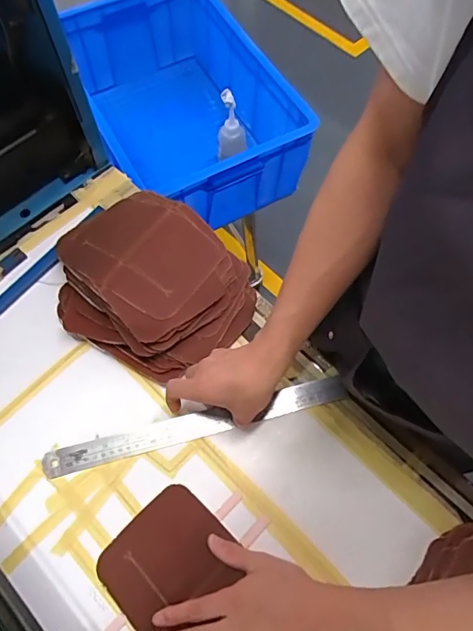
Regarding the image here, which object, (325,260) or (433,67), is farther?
(325,260)

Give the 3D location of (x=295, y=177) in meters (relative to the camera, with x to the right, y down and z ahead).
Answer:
(0.122, -0.285, 0.958)

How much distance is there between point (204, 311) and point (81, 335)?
0.160 meters

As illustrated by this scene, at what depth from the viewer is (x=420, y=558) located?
50.9cm

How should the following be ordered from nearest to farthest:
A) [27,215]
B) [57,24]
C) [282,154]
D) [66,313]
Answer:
[57,24], [66,313], [27,215], [282,154]

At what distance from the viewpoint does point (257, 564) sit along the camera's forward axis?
48.5cm

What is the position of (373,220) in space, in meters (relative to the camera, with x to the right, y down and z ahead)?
(0.120, -0.083, 0.405)

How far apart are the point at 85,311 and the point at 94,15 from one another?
0.692 metres

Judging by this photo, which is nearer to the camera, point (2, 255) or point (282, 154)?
point (2, 255)

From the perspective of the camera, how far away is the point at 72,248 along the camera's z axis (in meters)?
0.614

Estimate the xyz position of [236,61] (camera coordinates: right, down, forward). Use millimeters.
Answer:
(1, -518, 945)

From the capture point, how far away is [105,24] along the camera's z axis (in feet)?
3.138

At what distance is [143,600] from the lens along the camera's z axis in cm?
48.5

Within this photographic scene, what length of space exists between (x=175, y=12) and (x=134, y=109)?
8.64 inches

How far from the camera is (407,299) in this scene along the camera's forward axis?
31.7 cm

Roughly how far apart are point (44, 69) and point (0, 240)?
24.9cm

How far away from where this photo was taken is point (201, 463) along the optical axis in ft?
1.788

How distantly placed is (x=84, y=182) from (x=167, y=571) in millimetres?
535

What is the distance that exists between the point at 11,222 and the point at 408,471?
2.052 ft

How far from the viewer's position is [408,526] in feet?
1.739

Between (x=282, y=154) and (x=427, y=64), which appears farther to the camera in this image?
(x=282, y=154)

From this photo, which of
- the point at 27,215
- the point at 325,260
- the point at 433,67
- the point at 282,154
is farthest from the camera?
the point at 282,154

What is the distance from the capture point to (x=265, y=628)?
0.453 meters
